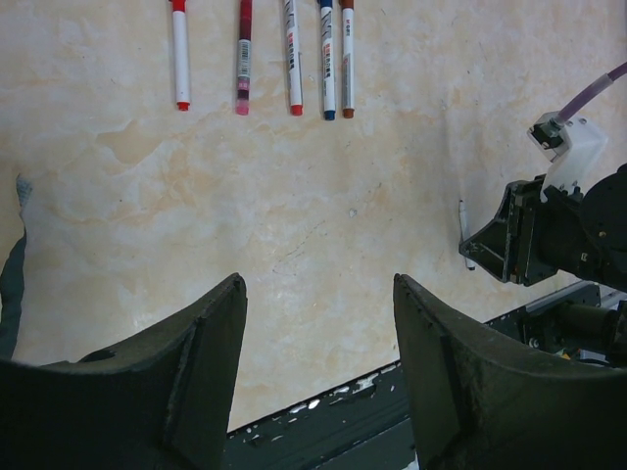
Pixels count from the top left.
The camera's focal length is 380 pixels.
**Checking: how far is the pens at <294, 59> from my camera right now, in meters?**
0.33

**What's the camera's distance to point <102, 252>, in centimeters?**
27

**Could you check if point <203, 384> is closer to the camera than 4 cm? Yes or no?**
no

